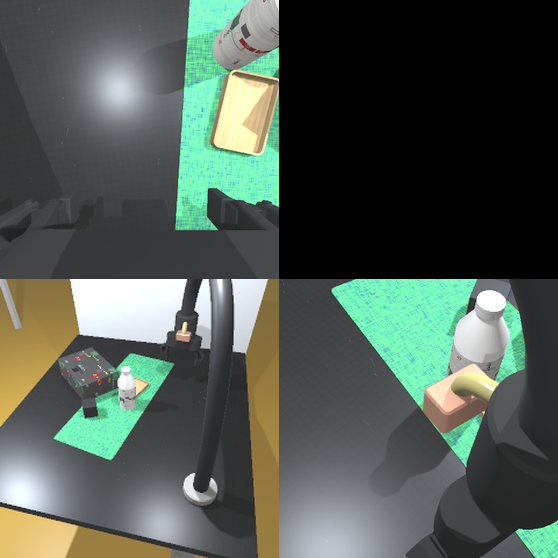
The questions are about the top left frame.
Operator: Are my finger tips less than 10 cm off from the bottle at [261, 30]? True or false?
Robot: false
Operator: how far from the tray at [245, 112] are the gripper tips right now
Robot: 0.209 m
